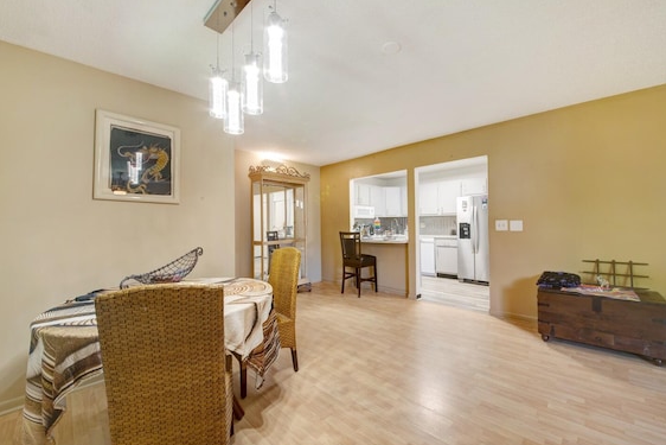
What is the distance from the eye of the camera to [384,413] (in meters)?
1.66

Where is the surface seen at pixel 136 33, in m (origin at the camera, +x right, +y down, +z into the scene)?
(-1.33, -1.28, 1.81)

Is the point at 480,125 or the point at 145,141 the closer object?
the point at 145,141

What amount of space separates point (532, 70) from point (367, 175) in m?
2.90

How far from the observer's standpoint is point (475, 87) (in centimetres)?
246

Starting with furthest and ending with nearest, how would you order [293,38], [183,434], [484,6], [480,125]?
1. [480,125]
2. [293,38]
3. [484,6]
4. [183,434]

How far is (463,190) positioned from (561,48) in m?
3.88

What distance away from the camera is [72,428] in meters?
1.63

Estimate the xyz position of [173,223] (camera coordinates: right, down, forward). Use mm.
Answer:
(-1507, 11, 2530)

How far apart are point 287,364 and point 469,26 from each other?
9.51ft

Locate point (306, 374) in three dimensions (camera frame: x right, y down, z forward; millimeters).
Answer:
(-211, 1226, 2129)

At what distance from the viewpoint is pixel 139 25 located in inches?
68.4

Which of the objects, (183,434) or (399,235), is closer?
(183,434)

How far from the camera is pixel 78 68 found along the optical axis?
2.12 meters

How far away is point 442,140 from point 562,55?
75.5 inches

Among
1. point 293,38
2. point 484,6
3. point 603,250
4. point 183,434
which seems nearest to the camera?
point 183,434

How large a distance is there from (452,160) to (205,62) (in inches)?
127

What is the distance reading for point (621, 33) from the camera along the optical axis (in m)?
1.74

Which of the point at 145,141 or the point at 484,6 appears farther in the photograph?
the point at 145,141

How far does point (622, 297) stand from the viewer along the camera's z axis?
2.27 metres

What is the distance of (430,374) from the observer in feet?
6.84

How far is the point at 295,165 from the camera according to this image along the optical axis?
5285 mm

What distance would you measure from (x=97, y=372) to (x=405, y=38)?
254cm
